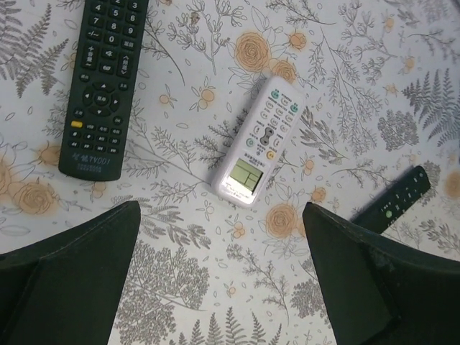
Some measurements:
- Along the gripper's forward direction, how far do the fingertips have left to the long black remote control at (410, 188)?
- 13.6 cm
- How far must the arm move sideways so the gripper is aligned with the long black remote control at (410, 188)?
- right 23.9 cm
